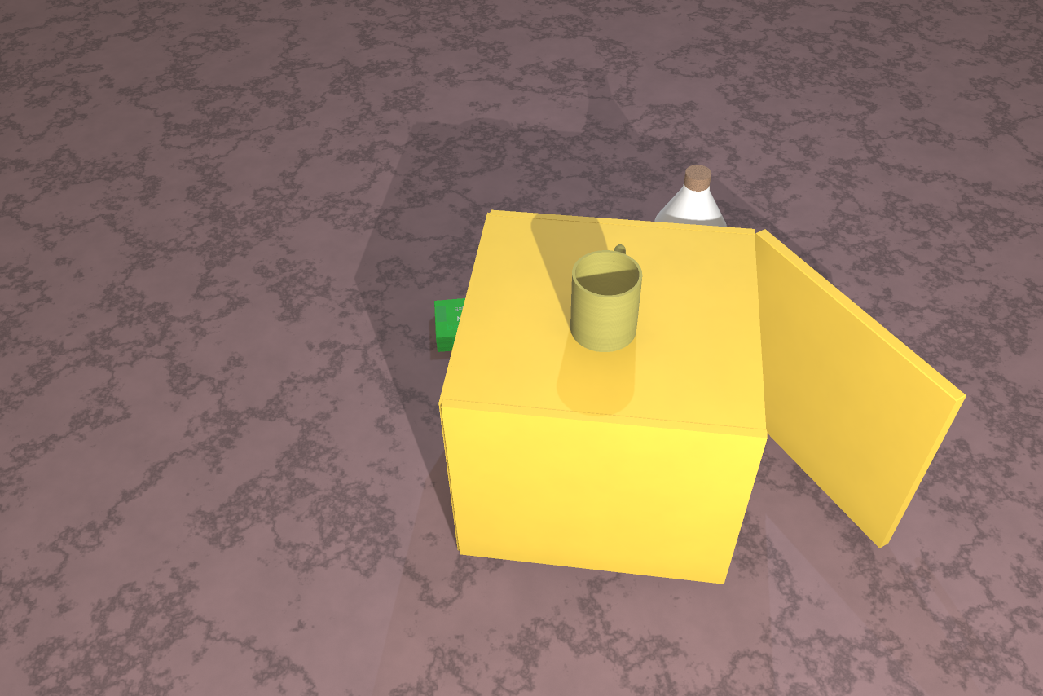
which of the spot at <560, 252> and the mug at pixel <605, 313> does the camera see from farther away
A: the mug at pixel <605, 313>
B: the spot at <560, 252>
B
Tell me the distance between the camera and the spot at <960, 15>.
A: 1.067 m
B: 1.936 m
B
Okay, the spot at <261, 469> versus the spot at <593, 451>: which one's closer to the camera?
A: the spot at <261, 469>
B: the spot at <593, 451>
B
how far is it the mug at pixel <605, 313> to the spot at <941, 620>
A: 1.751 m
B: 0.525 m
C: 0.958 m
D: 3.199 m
B
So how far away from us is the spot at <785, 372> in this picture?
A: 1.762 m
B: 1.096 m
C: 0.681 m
B
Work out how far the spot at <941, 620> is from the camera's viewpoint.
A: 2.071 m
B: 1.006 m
B
